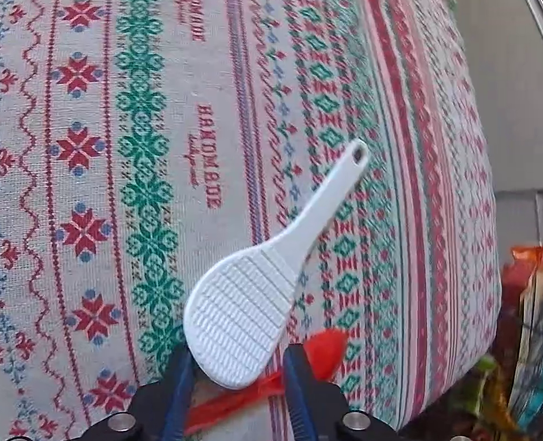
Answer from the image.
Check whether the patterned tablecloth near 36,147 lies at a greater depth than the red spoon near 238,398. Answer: no
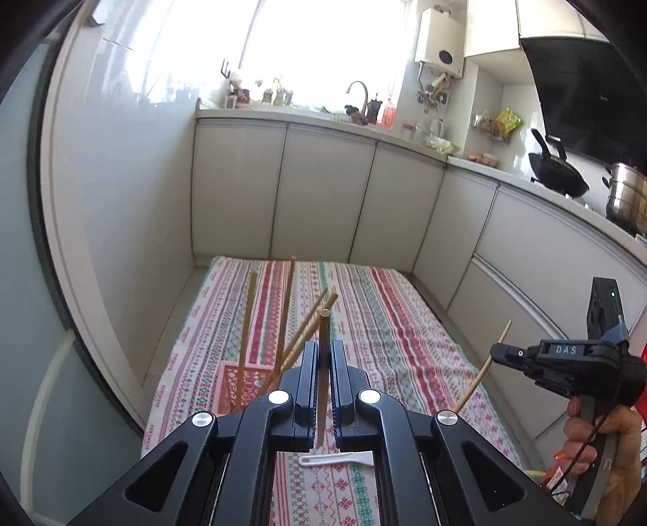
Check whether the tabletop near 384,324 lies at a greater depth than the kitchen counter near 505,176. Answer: no
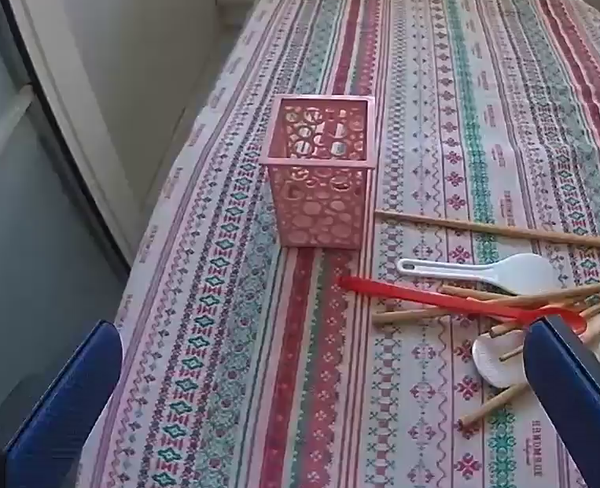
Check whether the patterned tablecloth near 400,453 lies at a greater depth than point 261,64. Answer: no
